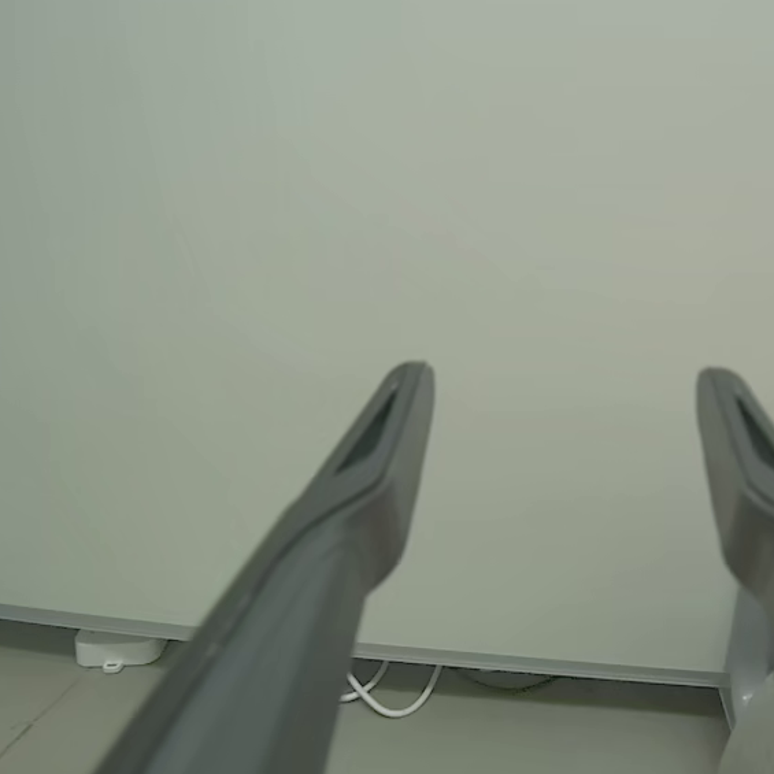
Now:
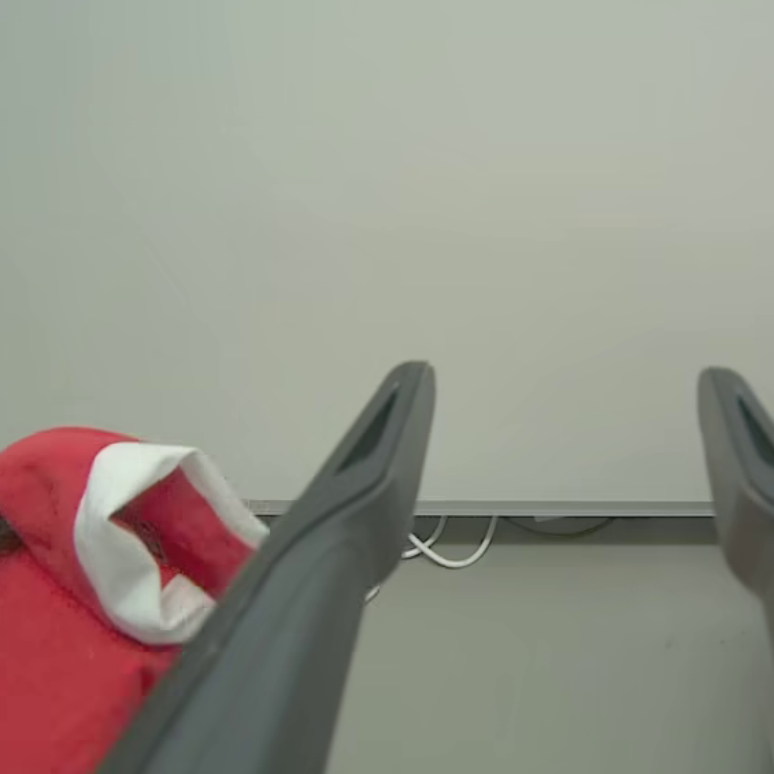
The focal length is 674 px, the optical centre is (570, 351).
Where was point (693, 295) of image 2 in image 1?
[653, 463]
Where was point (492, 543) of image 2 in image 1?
[434, 693]
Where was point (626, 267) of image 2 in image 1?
[591, 432]
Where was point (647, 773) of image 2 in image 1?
out of view
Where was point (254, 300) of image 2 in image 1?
[227, 430]
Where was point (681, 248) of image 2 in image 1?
[644, 419]
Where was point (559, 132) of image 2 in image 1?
[538, 305]
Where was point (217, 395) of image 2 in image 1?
[175, 517]
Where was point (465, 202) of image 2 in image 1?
[443, 358]
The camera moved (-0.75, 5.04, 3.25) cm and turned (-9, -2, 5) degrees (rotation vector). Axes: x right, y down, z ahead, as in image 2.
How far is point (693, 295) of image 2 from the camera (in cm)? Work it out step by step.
In image 1: (653, 463)
Lens distortion: small
With the camera's turn undone = (653, 463) rotated by (9, 2, -5) degrees = (681, 348)
Parallax in y = 348 - 295 = 53 px
Pixels from centre = 348 - 351 = -3 px
Depth = (focal length × move down - pixels from centre × move ahead) / parallax = (674 × 5.04 - (-3) × 3.25) / 53 = (3396.96 - (-9.75)) / 53 = 3406.71 / 53 = 64.3 cm
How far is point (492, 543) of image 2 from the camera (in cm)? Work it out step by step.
In image 1: (434, 693)
Lens distortion: small
With the camera's turn undone = (434, 693) rotated by (9, 2, -5) degrees = (490, 576)
Parallax in y = 576 - 543 = 33 px
Pixels from centre = 576 - 351 = 225 px
Depth = (focal length × move down - pixels from centre × move ahead) / parallax = (674 × 5.04 - 225 × 3.25) / 33 = (3396.96 - 731.25) / 33 = 2665.71 / 33 = 80.8 cm
